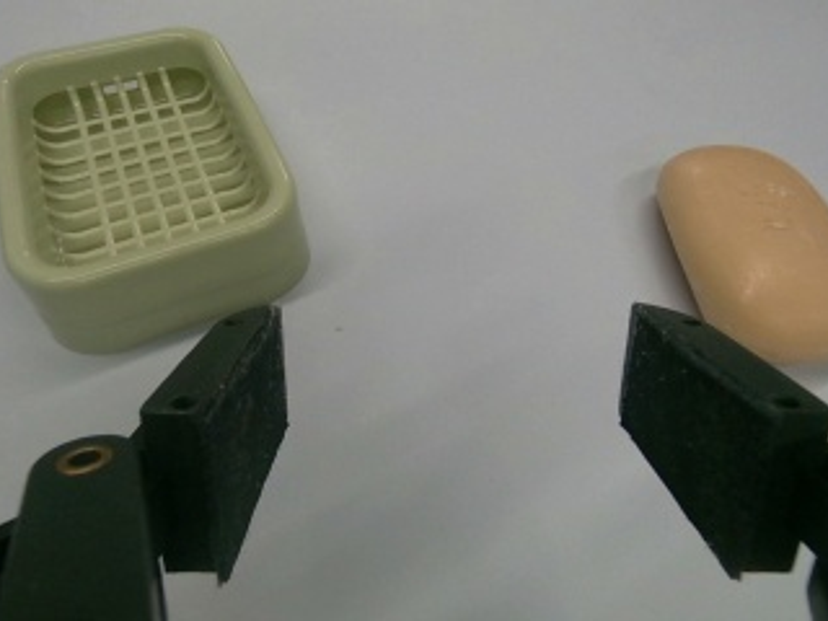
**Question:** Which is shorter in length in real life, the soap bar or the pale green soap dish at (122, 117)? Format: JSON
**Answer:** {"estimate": "soap bar"}

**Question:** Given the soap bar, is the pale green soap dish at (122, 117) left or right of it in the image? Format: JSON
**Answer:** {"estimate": "left"}

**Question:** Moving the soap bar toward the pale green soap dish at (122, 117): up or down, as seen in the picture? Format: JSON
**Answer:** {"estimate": "up"}

